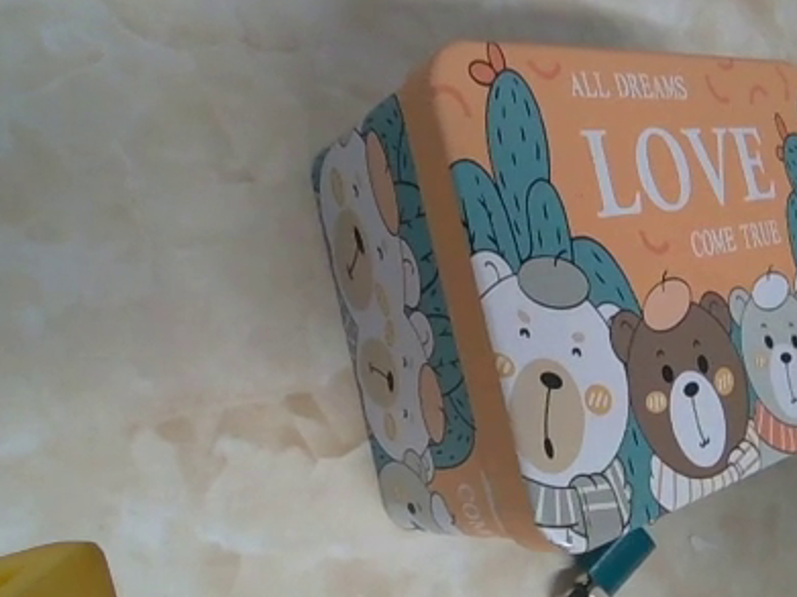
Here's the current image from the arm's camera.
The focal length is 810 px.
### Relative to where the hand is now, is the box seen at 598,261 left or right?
Measured against the claw, the box seen at 598,261 lies right.

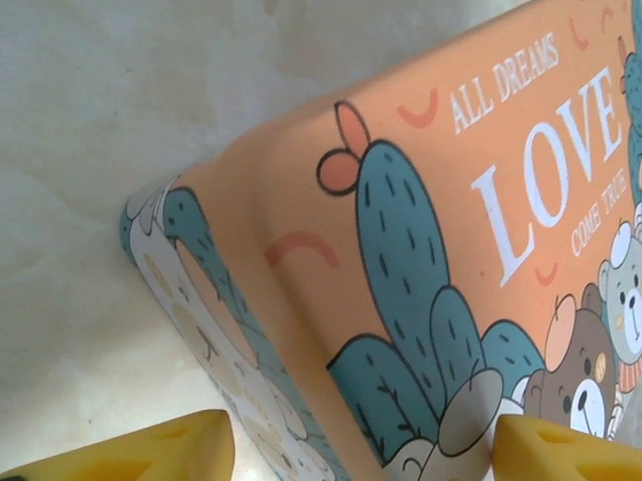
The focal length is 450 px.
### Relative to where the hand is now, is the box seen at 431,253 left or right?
Measured against the claw, the box seen at 431,253 lies right.

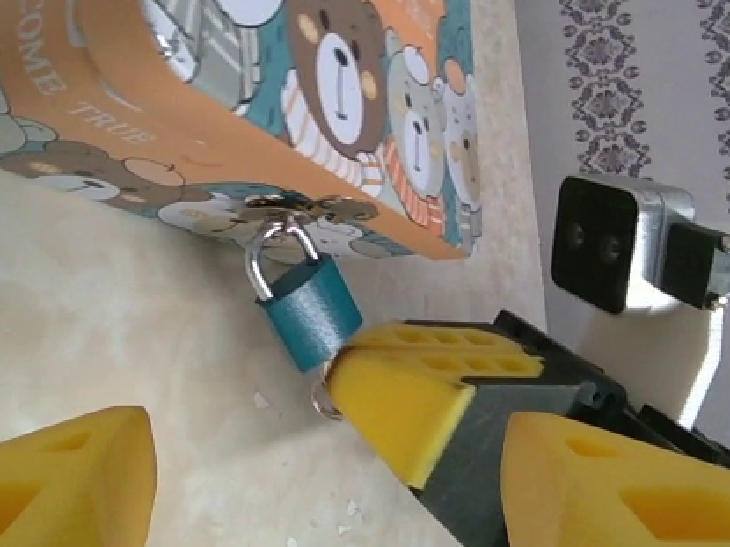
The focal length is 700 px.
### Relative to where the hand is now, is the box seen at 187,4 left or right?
Measured against the claw, the box seen at 187,4 lies left.

